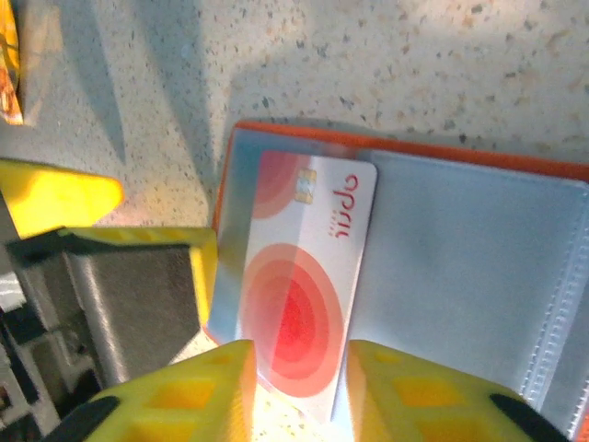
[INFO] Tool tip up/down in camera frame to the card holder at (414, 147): up
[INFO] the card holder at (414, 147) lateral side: right
